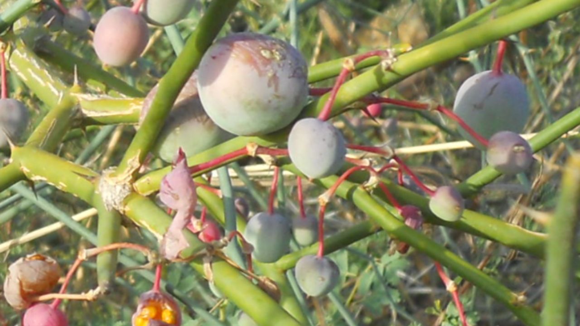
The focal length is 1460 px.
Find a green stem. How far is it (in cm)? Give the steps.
Position in the image: (434, 251)
Endpoints: (325, 178), (538, 321)
Size in the image = sqrt((538 - 325)^2 + (321 - 178)^2) = 257 px
True size ≈ 4.0 cm
Distance from the camera = focal length * true size / size in the image = 1460 * 4.0 / 257 = 22.7 cm
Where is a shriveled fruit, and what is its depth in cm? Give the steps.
Position in the image: (252, 83)
Endpoints: (198, 76), (306, 90)
Size in the image = sqrt((306 - 198)^2 + (90 - 76)^2) = 109 px
True size ≈ 1.5 cm
Distance from the camera = focal length * true size / size in the image = 1460 * 1.5 / 109 = 20.1 cm
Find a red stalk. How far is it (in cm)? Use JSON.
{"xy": [462, 125], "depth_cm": 21.2}
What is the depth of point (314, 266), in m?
0.24
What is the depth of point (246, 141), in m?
0.20
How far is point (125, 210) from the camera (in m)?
0.21
